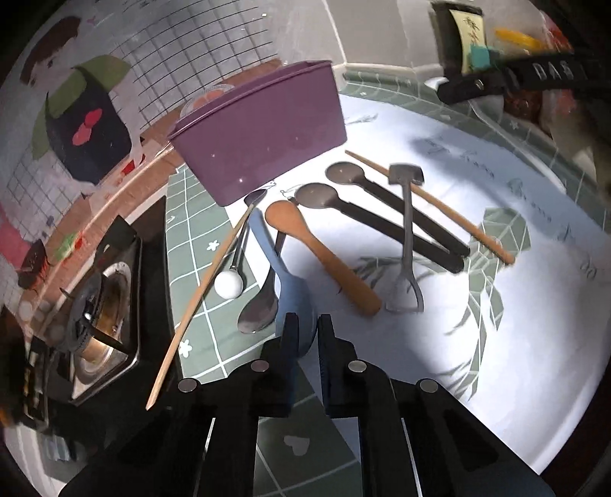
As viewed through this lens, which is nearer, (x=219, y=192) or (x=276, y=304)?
(x=276, y=304)

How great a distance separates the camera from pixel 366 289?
142mm

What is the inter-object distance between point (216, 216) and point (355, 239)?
0.532 ft

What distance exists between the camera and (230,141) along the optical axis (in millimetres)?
209

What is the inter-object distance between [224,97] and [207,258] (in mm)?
199

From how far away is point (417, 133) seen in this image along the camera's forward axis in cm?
23.5

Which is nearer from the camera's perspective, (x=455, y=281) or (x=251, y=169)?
(x=455, y=281)

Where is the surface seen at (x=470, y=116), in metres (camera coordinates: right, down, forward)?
(0.235, -0.204, 0.228)

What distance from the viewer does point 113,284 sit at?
0.23 m

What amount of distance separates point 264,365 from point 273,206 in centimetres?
16.2

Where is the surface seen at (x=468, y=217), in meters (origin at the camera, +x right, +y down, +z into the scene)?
(0.126, -0.032, 0.150)

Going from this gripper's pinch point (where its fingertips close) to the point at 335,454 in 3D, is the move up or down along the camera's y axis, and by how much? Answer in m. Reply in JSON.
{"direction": "down", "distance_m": 0.071}

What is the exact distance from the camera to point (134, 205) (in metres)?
0.38

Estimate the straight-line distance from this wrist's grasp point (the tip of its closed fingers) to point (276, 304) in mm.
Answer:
34

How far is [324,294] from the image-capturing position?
0.15 m

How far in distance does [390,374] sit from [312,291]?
0.245ft

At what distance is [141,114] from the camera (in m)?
0.29

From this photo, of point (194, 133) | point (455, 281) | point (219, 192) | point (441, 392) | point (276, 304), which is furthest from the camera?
point (219, 192)

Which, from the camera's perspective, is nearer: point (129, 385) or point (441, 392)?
point (441, 392)

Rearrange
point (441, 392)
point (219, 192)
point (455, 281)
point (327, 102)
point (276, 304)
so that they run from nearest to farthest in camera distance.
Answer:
point (441, 392) < point (455, 281) < point (276, 304) < point (327, 102) < point (219, 192)

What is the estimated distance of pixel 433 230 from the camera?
0.15 metres

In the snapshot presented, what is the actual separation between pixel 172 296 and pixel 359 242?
0.561 ft

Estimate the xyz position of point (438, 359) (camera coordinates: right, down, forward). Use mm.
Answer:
(73, 56, 107)

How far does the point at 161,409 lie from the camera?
2.05 inches

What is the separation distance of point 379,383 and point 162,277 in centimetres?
23.1

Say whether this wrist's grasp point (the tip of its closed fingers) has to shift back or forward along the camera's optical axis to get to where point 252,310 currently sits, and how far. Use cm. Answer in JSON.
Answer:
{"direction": "forward", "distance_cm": 2.9}

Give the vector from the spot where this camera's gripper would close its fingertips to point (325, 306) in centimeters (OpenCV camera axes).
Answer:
(1.3, -0.4, 1.8)
